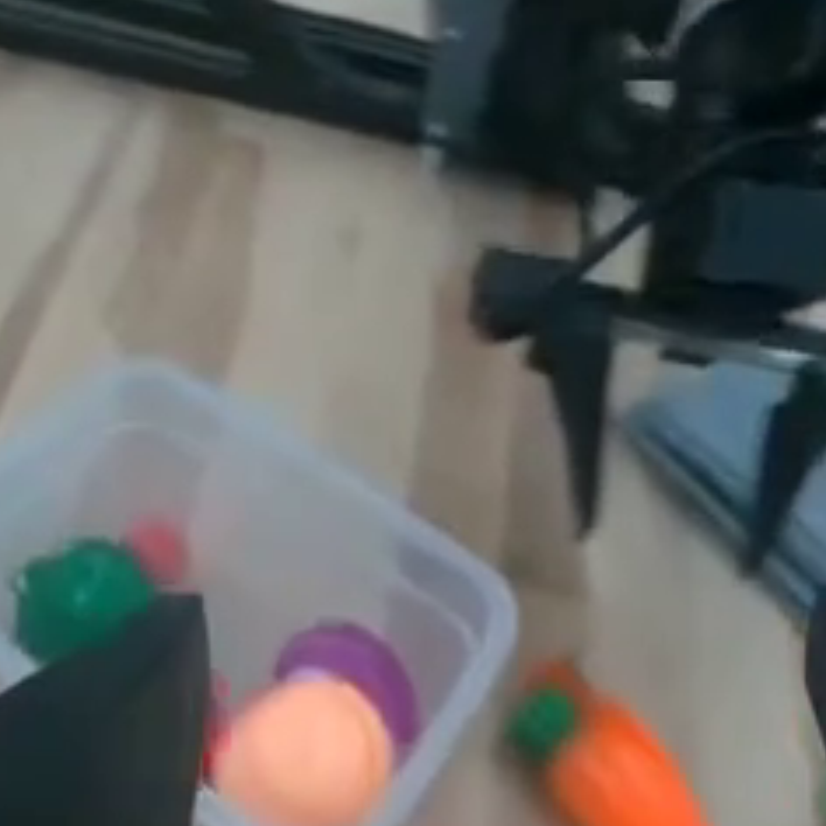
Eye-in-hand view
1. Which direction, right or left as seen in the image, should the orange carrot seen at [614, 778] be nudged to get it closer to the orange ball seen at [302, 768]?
left
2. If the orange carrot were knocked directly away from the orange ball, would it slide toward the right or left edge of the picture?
right
